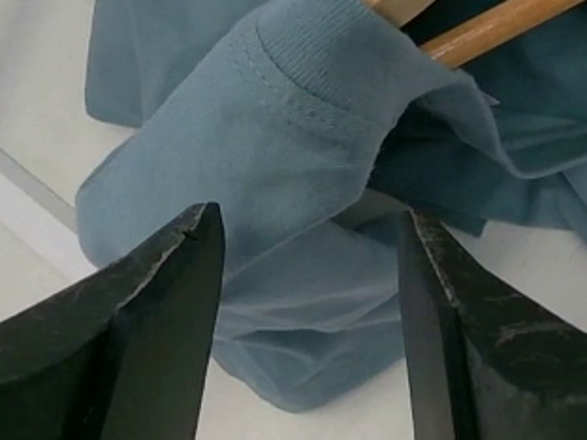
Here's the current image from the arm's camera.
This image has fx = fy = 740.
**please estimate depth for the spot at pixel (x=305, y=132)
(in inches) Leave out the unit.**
6.4

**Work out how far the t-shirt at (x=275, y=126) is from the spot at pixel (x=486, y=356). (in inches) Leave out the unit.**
3.8

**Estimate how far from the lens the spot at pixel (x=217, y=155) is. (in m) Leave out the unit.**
0.173

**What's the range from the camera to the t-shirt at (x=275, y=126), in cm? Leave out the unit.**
16.3

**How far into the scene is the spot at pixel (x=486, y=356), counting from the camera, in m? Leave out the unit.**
0.076

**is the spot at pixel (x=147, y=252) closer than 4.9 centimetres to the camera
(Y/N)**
N

